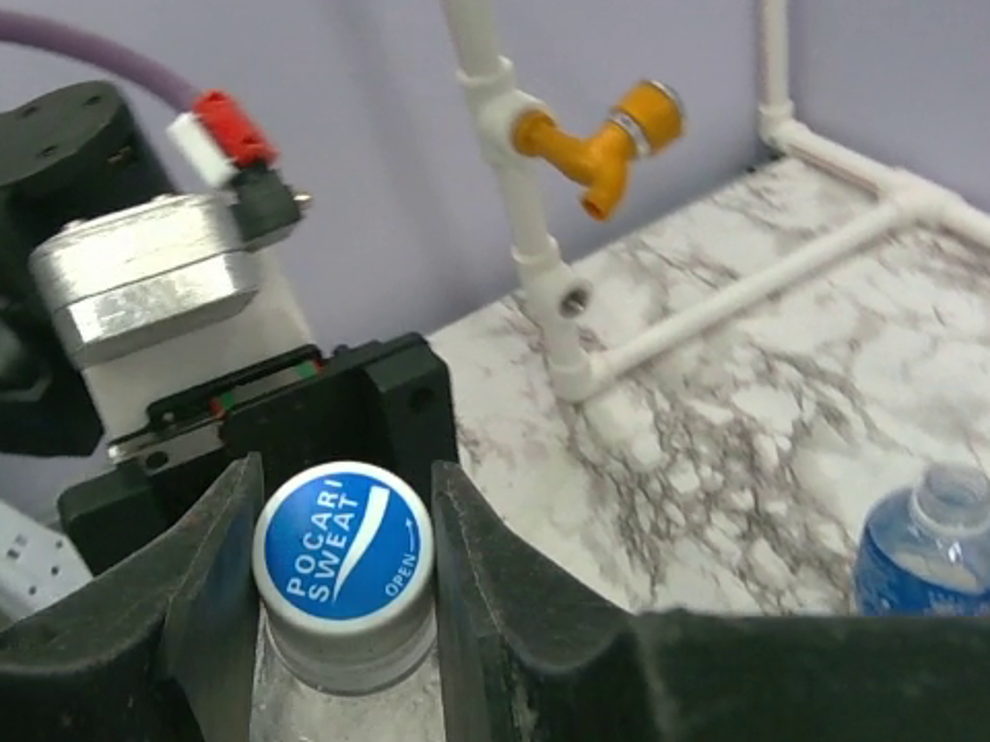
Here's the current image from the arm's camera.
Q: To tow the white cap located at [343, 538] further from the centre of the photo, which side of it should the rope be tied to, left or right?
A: Left.
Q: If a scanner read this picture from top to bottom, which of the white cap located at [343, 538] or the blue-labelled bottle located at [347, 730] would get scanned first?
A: The white cap.
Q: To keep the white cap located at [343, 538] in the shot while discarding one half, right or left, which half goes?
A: Right.
